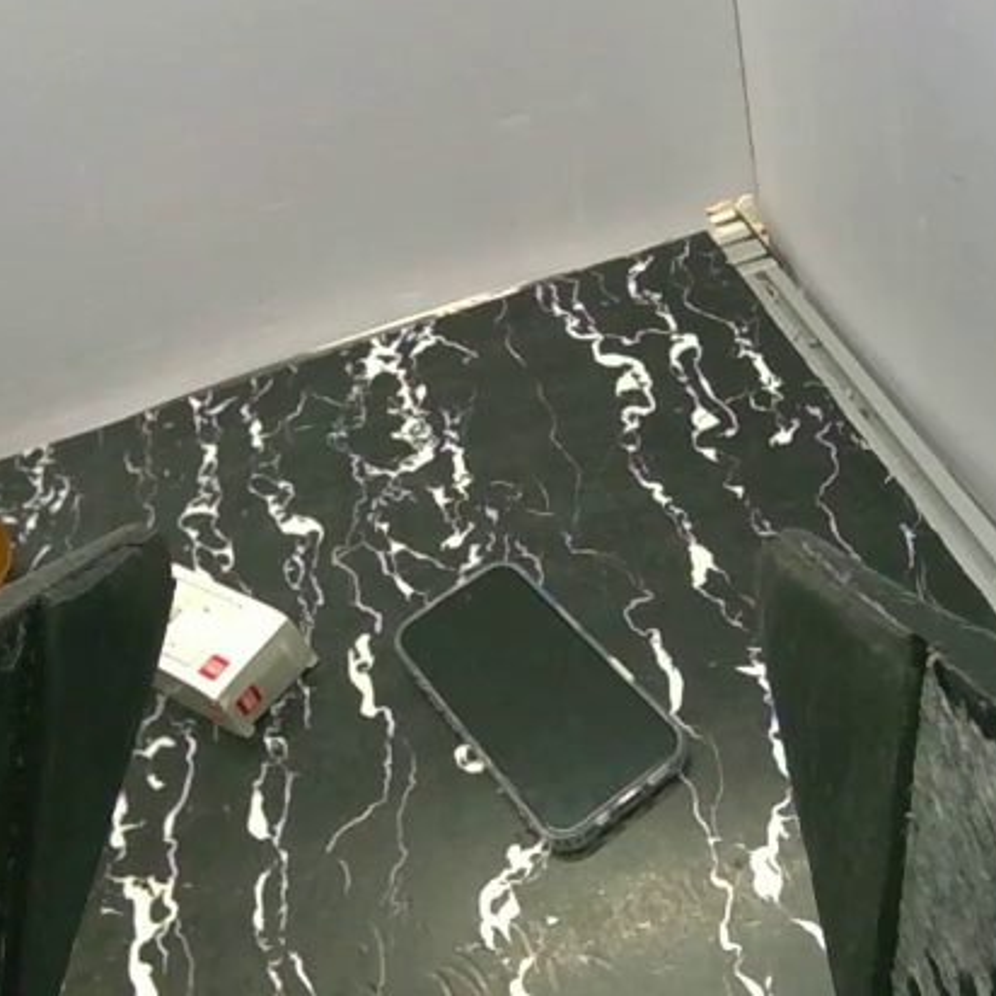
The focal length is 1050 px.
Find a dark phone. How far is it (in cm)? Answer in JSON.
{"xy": [576, 743], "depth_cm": 45.5}
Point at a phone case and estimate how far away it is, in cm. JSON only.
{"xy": [571, 840], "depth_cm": 42.4}
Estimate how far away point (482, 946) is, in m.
0.406
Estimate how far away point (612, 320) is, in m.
0.703
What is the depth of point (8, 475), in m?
0.733
